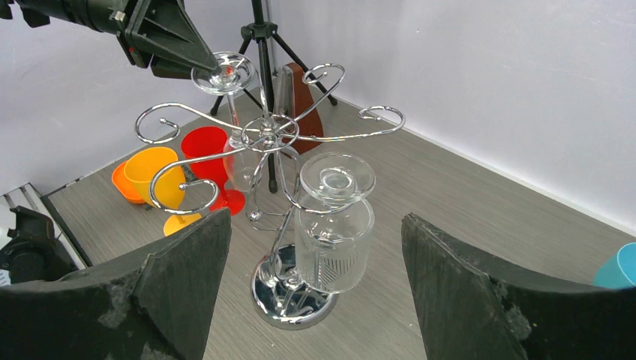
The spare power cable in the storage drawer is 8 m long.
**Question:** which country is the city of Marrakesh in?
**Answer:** Marrakesh is in Morocco.

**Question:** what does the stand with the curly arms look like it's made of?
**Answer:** It looks like shiny chromed metal wire.

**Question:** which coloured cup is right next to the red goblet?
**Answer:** The yellow-orange cup is next to the red goblet.

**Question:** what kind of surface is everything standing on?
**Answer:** a grey wood-grain surface

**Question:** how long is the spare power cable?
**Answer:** 8 m

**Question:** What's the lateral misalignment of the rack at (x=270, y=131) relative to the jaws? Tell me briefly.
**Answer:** Close to 4.4 cm to the left.

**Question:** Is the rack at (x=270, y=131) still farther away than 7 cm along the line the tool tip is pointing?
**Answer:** Yes.

